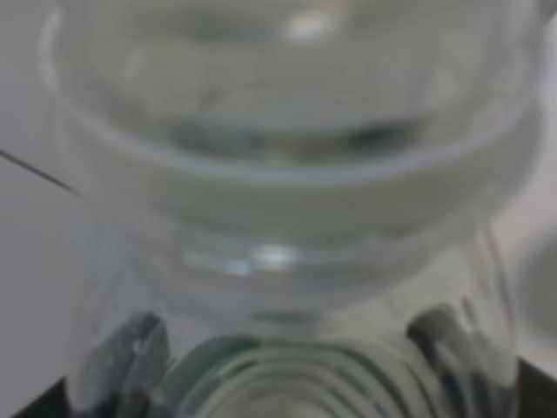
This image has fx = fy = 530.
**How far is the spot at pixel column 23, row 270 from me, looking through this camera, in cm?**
31 cm

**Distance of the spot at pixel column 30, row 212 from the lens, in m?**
0.32 m

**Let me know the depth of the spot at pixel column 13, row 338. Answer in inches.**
12 in

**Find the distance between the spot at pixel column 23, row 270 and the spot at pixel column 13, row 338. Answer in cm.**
4 cm

